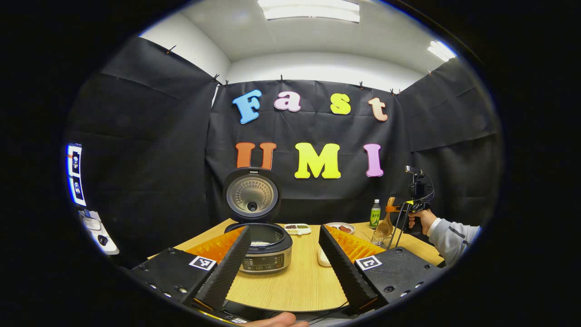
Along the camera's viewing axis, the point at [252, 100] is 108 cm out.
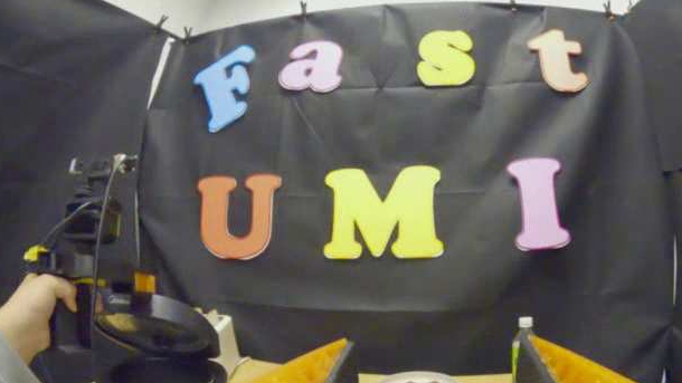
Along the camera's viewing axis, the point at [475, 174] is 104 cm out.
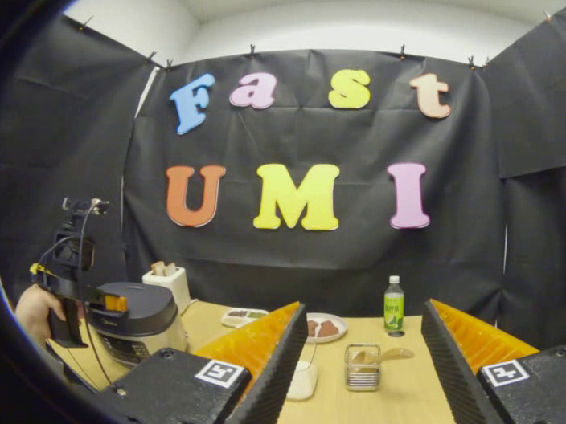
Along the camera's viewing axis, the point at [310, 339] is 67 cm out.
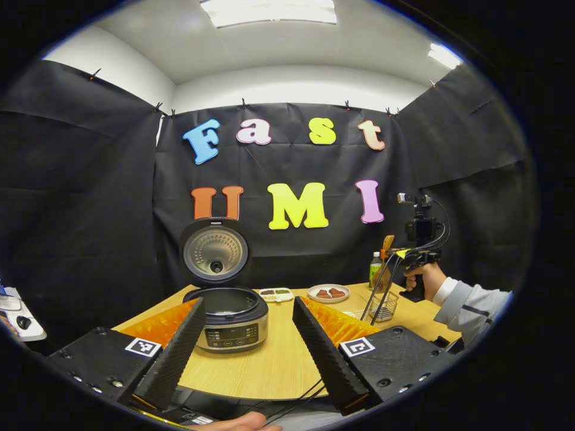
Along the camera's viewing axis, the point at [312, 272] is 103 cm out.
